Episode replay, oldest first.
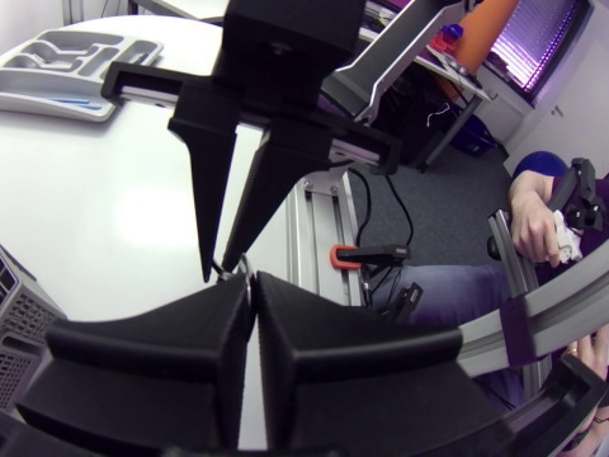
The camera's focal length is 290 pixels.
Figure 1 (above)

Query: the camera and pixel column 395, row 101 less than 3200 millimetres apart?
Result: Yep.
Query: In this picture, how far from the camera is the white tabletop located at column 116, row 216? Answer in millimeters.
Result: ~305 millimetres.
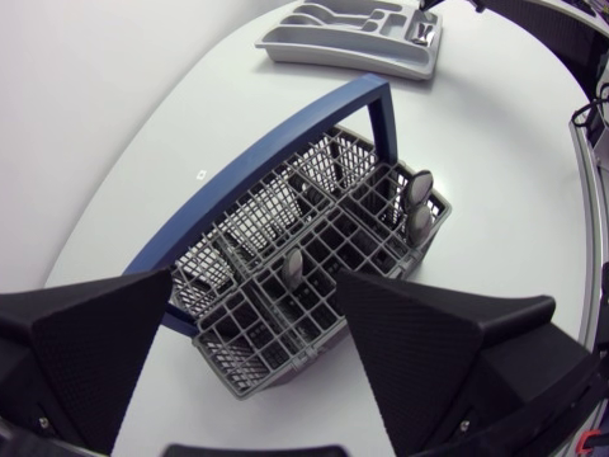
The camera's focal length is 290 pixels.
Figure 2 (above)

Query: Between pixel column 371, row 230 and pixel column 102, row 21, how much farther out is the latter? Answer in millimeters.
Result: ~149 millimetres.
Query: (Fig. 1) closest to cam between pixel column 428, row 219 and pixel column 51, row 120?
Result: Pixel column 51, row 120.
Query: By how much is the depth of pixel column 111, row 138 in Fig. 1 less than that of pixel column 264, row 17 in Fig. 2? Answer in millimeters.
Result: 332 millimetres.
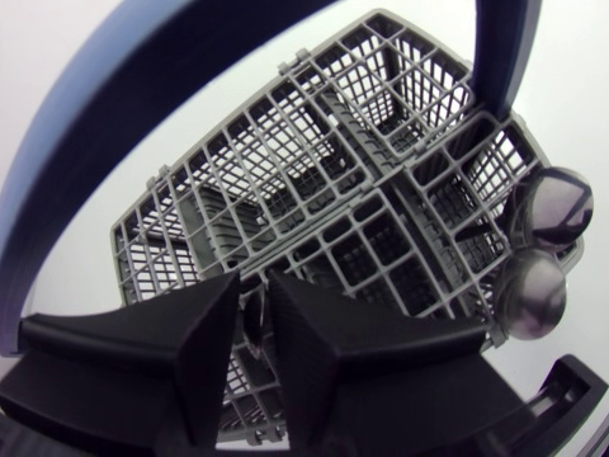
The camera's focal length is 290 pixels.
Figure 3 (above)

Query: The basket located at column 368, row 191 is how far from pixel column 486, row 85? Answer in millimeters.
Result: ~66 millimetres.
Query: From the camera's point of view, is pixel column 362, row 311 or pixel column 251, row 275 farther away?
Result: Pixel column 251, row 275.
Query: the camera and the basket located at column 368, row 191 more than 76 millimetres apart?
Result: Yep.
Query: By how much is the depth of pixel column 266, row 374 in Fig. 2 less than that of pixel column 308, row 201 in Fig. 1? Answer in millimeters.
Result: 201 millimetres.
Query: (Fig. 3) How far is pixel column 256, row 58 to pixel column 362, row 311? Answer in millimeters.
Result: ~313 millimetres.
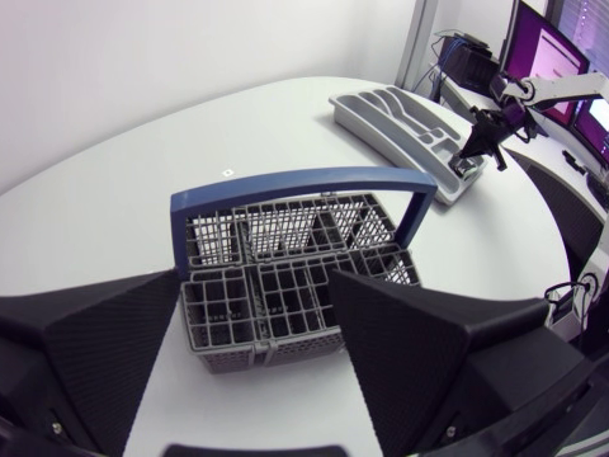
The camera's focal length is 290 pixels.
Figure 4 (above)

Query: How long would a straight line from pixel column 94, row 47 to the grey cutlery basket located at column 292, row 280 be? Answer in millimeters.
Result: ~550 millimetres.
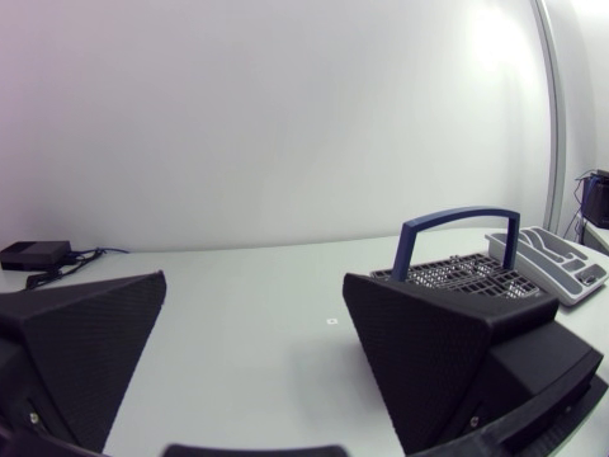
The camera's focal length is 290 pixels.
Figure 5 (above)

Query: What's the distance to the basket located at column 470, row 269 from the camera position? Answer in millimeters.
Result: ~376 millimetres.
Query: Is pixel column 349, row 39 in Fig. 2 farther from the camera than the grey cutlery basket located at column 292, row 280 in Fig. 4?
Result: Yep.
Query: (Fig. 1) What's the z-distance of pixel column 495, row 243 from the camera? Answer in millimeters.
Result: ~747 millimetres.
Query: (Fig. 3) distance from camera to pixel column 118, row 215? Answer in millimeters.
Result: ~337 millimetres.
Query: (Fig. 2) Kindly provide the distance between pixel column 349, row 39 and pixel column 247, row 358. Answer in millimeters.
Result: ~570 millimetres.
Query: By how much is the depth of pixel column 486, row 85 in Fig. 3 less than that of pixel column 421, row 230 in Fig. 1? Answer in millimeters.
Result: 1483 millimetres.
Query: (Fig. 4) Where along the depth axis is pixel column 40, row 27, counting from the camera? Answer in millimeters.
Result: ~239 millimetres.
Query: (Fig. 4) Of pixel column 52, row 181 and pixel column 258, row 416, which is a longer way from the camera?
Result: Pixel column 52, row 181.
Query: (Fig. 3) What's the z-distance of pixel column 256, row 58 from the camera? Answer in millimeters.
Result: ~286 millimetres.
